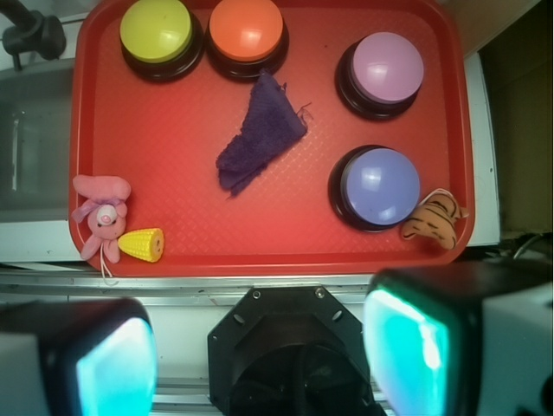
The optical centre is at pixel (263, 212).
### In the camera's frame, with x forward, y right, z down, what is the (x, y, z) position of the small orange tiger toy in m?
(0.266, 0.166, 0.006)

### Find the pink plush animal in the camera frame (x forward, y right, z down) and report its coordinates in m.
(0.266, -0.153, 0.001)

